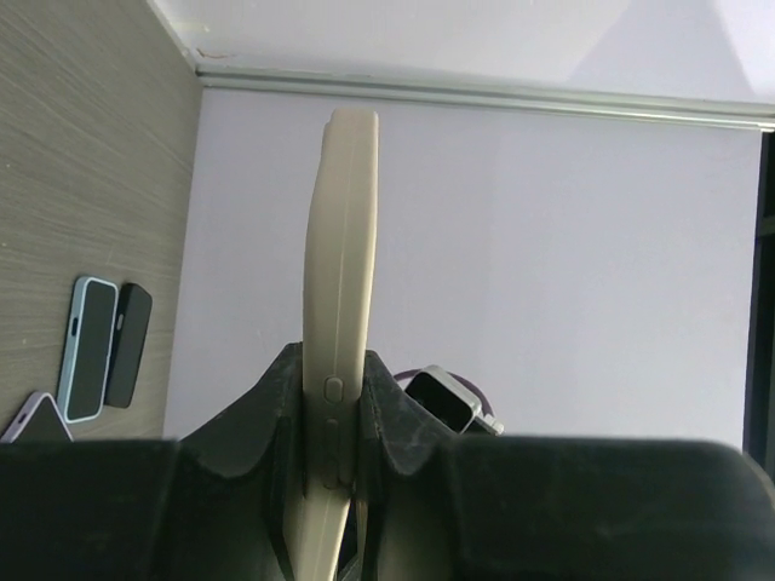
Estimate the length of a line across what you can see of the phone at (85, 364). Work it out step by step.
Real size ≈ 15.2 cm
Opposite edges: (77, 422), (98, 279)
Apparent size = √((98 − 77)² + (422 − 279)²) = 145 px
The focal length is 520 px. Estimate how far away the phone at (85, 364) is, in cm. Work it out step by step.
Depth = focal length × real size / apparent size = 520 × 15.2 / 145 = 54.5 cm
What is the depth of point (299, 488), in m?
0.109
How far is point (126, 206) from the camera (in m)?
0.634
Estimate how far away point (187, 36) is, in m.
0.774
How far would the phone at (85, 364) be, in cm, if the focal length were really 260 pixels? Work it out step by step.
Depth = focal length × real size / apparent size = 260 × 15.2 / 145 = 27.3 cm
